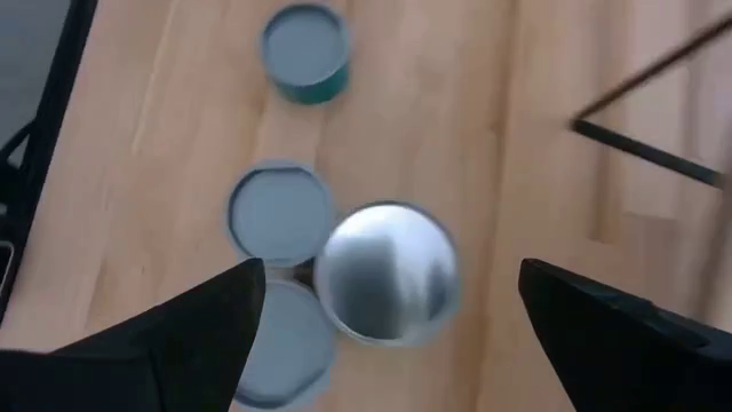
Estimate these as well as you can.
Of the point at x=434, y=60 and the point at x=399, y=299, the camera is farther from the point at x=434, y=60.
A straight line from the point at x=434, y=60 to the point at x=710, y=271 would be 26 centimeters long.
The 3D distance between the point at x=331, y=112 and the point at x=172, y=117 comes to 12 centimeters.
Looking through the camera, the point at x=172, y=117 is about 28 centimeters away.
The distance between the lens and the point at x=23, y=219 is 27 centimeters.
